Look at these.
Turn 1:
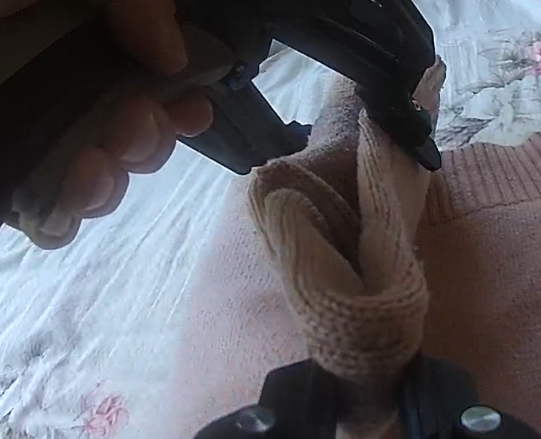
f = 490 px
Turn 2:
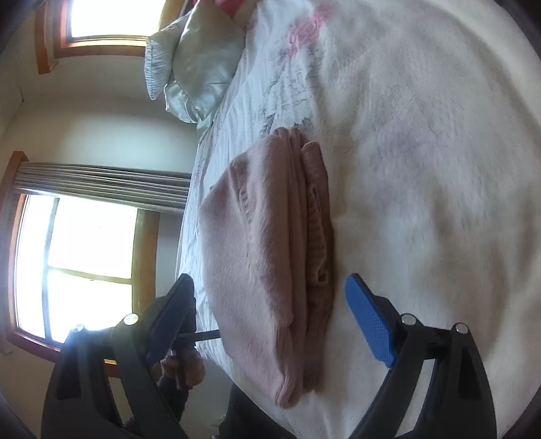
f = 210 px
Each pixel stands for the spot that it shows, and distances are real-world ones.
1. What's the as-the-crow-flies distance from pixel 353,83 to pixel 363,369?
Around 229 millimetres.
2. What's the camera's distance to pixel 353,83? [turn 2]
Roughly 147 millimetres.
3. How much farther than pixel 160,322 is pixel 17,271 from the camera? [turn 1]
It's 198 millimetres deeper.
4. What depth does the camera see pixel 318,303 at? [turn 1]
The depth is 102 millimetres.
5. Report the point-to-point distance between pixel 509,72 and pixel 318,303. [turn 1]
Approximately 454 millimetres.
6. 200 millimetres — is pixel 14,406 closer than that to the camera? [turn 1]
No.
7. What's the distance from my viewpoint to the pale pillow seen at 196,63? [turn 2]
674 millimetres or so.
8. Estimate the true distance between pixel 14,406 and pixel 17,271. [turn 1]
About 239 millimetres.
